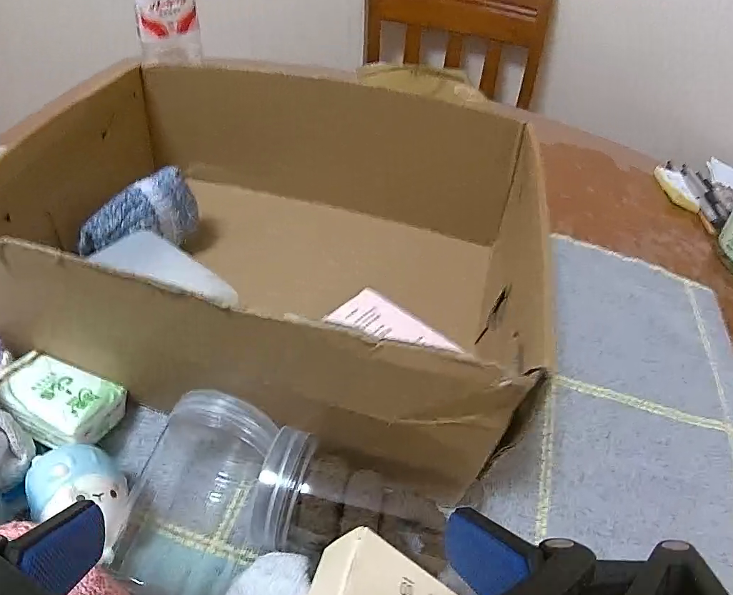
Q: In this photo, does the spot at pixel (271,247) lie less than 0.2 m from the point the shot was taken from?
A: no
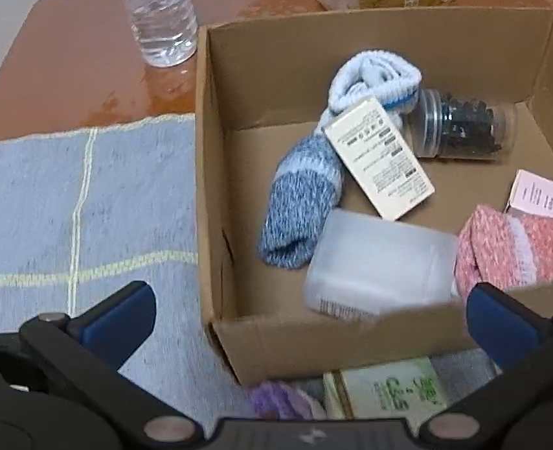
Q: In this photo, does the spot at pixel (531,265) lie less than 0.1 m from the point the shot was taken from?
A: no
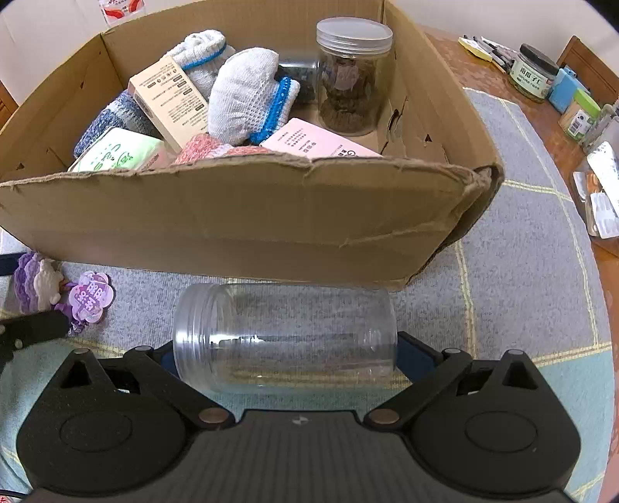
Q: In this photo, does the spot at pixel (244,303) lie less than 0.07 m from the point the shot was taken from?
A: no
